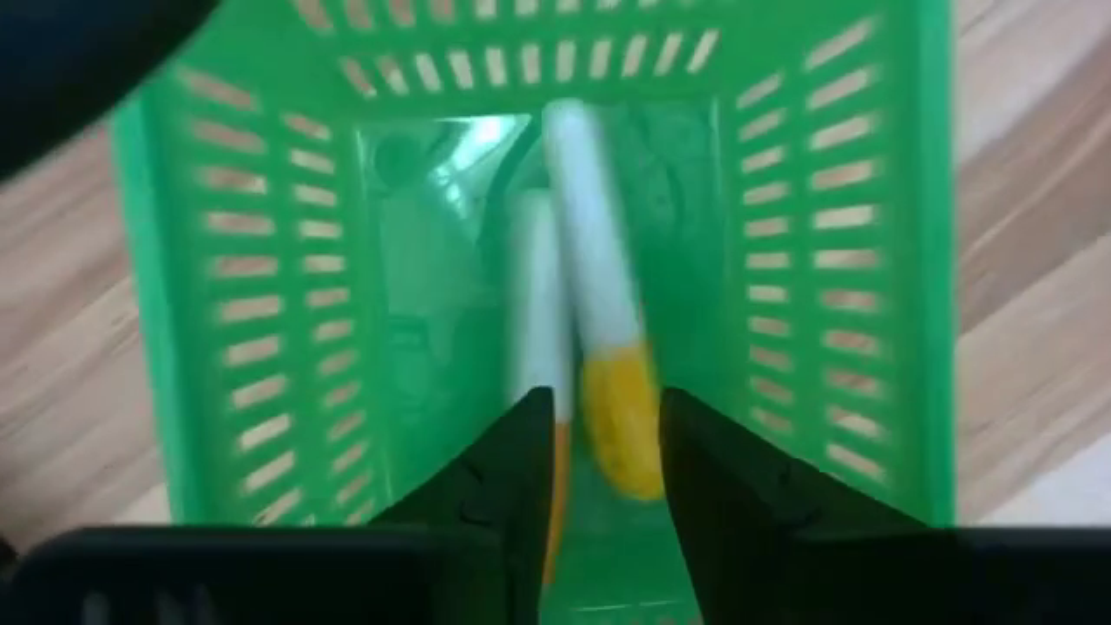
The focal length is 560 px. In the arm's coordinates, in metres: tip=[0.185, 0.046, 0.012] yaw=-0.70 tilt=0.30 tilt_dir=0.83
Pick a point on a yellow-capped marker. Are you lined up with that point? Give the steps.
Yellow-capped marker: pixel (603, 330)
Spot straight below the gripper: (611, 416)
Gap right in the image ~ -0.001 m
Gap up in the image ~ 0.017 m
Image right, in the arm's axes = (cos(yaw), sin(yaw)) = (cos(-0.70), sin(-0.70)) = (0.765, -0.644)
Image up, in the arm's axes = (-sin(yaw), cos(yaw)) = (0.644, 0.765)
Move = gap right * image right + gap up * image up = -0.001 * (0.765, -0.644) + 0.017 * (0.644, 0.765) = (0.010, 0.014) m
Target = tip + move = (0.185, 0.046) + (0.010, 0.014) = (0.195, 0.060) m
Distance to move = sqrt(0.010**2 + 0.014**2) = 0.017 m
Lined up (within 0.02 m)? 0.017 < 0.02, so yes
